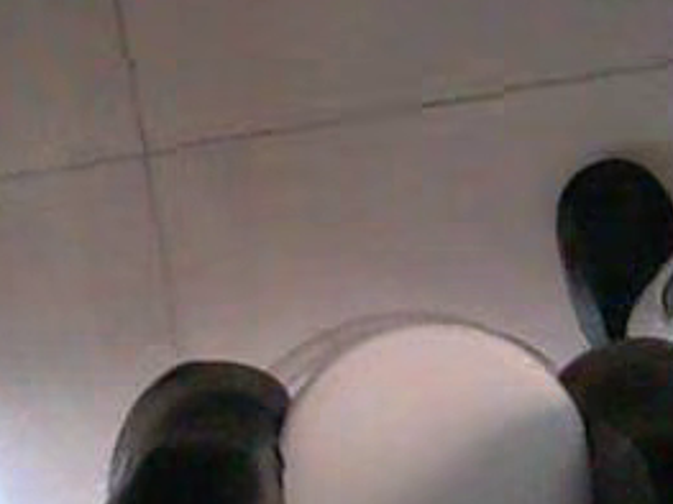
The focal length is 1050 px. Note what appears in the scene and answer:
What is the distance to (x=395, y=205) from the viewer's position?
640 millimetres

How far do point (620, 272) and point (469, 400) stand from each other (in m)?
0.51

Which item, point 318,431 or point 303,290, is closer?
point 318,431

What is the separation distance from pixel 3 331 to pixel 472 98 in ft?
1.13

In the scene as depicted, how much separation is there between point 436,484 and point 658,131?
552 mm

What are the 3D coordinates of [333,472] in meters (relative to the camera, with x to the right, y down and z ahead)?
(0.000, 0.018, 0.085)

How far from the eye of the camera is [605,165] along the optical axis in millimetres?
600

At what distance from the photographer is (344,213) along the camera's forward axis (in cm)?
64.8

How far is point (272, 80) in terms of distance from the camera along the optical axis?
642 mm

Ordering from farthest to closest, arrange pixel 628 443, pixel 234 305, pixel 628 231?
pixel 234 305 > pixel 628 231 > pixel 628 443

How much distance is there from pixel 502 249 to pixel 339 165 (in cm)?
11.2

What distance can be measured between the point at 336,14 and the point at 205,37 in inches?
3.20

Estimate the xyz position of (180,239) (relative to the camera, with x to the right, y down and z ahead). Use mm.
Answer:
(-101, -7, 675)

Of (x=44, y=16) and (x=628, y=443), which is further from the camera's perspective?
(x=44, y=16)

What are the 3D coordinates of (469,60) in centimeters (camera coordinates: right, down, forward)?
(7.7, -11.0, 61.7)

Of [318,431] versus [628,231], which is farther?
[628,231]

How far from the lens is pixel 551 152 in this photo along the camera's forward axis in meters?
0.61

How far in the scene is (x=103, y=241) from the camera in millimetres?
686

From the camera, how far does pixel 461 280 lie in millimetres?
637

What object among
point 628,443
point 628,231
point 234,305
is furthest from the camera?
point 234,305

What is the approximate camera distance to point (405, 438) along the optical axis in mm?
86

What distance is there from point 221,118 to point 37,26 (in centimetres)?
13.0

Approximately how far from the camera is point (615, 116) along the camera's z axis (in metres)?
0.60
